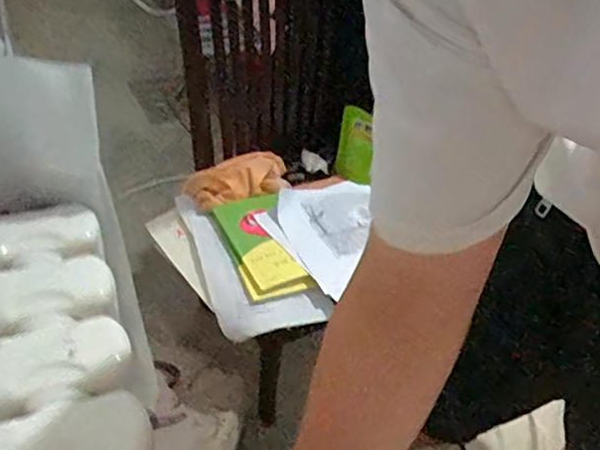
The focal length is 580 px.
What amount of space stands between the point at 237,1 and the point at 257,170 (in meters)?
0.33

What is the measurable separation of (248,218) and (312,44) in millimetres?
403

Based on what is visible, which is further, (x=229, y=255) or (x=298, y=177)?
(x=298, y=177)

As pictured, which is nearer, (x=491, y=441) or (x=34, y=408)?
(x=34, y=408)

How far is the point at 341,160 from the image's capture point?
128.0cm

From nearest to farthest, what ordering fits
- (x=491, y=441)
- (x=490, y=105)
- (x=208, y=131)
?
(x=490, y=105), (x=491, y=441), (x=208, y=131)

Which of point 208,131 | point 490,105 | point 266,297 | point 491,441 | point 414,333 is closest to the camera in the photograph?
point 490,105

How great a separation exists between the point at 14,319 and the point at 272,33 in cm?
91.8

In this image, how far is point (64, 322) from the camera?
373 millimetres

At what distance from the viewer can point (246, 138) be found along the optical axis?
4.115 feet

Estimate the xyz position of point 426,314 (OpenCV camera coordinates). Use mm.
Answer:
(89, 63, 411)

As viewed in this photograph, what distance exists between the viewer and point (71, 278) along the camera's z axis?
40.7cm

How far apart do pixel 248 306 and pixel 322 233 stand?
0.722 ft

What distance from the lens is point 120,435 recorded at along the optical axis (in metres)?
0.32

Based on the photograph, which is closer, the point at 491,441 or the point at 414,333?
the point at 414,333

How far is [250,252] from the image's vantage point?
1.07m

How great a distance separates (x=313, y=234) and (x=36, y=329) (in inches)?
31.21

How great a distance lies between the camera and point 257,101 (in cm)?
123.6

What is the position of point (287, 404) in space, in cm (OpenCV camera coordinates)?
(-2.7, 38.7, 124.9)

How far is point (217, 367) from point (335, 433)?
77.0 centimetres

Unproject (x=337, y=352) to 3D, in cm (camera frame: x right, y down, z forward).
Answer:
(2.7, 9.3, 42.4)

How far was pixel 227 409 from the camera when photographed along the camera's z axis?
3.726 feet

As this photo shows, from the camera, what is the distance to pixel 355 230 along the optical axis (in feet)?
3.72
